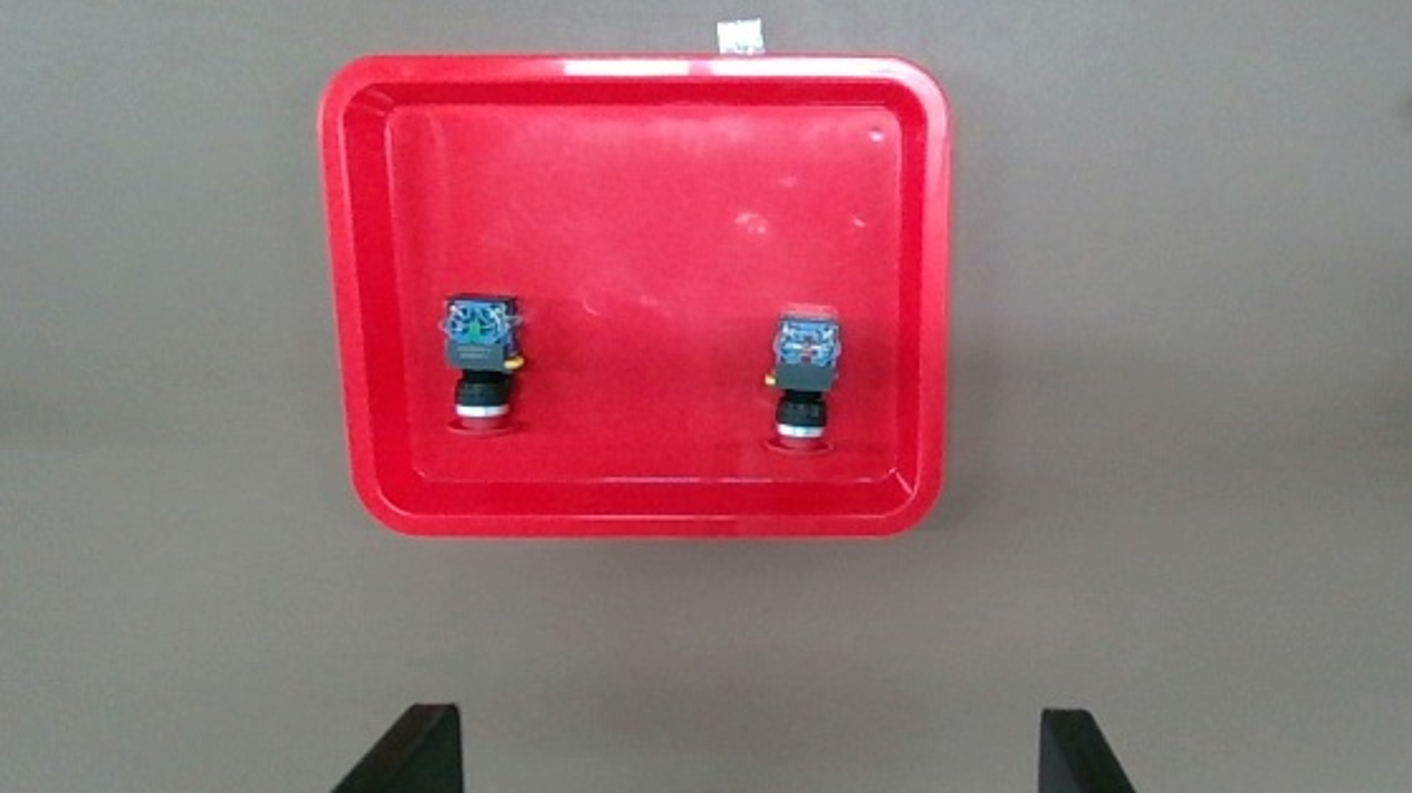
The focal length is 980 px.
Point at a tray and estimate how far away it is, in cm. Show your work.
Position in the image: (655, 170)
Opposite edges: (334, 294), (948, 294)
Apparent size = 948 − 334 = 614 px
Actual size ≈ 33.0 cm
Depth = focal length × actual size / apparent size = 980 × 33.0 / 614 = 52.7 cm
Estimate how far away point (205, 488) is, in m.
0.574
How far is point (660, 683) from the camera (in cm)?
60.2
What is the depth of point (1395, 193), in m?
0.550
